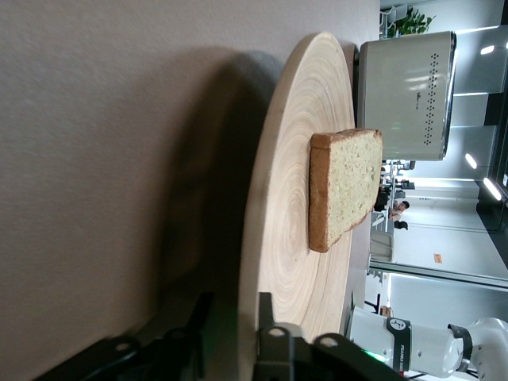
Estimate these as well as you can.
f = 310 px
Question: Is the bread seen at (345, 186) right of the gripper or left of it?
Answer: right

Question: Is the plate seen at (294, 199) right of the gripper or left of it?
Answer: right

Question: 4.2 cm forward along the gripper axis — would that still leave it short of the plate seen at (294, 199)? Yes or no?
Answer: Yes

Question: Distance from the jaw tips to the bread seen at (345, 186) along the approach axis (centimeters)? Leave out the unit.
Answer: 13.2

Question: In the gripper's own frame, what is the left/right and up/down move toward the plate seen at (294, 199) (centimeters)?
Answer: right 3.9, up 5.1

